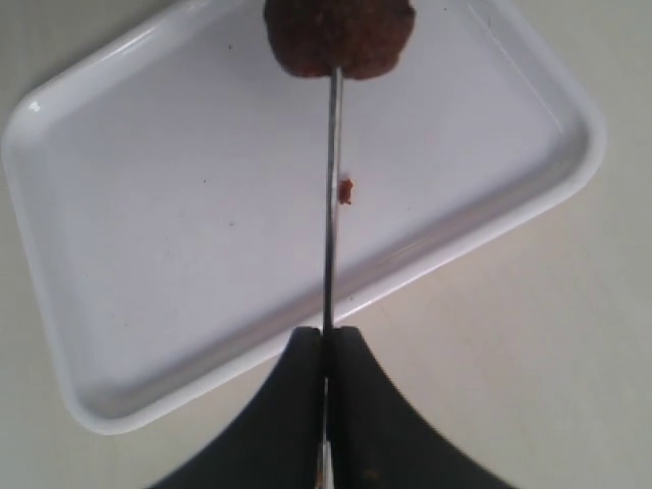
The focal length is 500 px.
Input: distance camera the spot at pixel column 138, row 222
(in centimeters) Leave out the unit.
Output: 25.2
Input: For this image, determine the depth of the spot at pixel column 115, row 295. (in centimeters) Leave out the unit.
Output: 24.4
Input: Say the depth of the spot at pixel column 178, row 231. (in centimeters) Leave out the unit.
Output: 24.4
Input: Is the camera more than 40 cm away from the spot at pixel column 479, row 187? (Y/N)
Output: N
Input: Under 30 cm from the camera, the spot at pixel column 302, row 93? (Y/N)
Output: Y
